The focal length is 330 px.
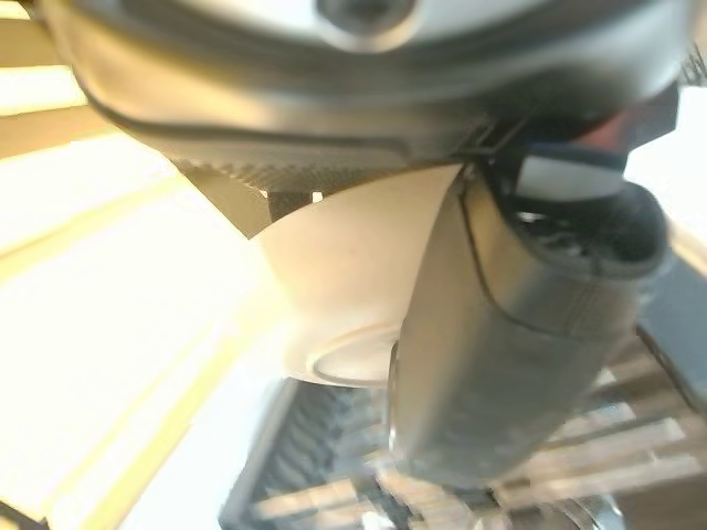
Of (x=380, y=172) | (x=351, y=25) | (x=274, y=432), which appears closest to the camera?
(x=351, y=25)

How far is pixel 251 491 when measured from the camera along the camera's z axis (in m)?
0.327

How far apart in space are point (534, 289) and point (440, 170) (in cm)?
3.0

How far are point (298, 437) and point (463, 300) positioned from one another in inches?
14.94

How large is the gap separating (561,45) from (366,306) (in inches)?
2.48

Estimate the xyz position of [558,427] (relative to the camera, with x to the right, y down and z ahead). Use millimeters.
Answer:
(41, 31, 73)

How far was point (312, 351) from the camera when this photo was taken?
0.101m

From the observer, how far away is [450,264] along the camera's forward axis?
0.065 meters

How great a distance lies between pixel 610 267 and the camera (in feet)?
0.152

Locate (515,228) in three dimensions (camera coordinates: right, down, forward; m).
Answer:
(0.022, -0.008, 0.050)

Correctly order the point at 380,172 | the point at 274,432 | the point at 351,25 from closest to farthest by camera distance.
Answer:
the point at 351,25, the point at 380,172, the point at 274,432

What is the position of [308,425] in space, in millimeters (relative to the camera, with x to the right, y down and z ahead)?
(-70, 169, 398)

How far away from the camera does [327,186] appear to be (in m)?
0.074

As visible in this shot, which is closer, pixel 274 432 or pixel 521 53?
pixel 521 53

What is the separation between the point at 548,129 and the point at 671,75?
1.6 centimetres

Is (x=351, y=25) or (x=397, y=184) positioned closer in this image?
(x=351, y=25)

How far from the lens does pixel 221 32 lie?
40 millimetres

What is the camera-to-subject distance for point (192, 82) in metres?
0.045

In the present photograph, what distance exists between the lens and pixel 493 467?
0.086 meters

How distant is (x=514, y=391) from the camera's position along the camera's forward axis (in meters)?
0.064

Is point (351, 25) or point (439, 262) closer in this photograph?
point (351, 25)
